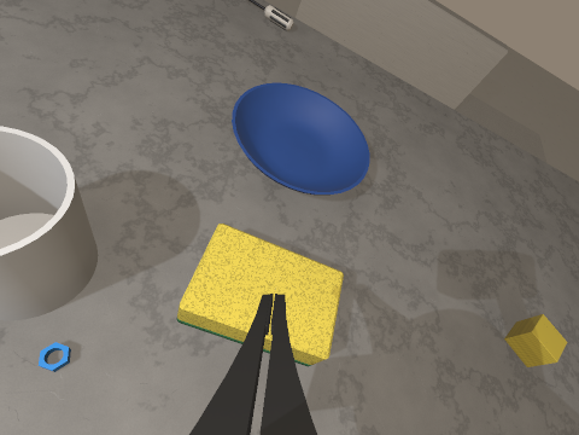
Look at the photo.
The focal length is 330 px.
Between the cube at <536, 341> and the screwdriver at <276, 16>, what's closest to the camera? Tell me briefly.
The cube sits closer.
Along the viewing direction, how far away is the surface at <106, 224>? Tell me briefly.
Maybe 243 mm.
What's the depth of the sponge at <256, 273> in this frame? Tell me briefly.
The camera is 222 mm from the sponge at <256, 273>.
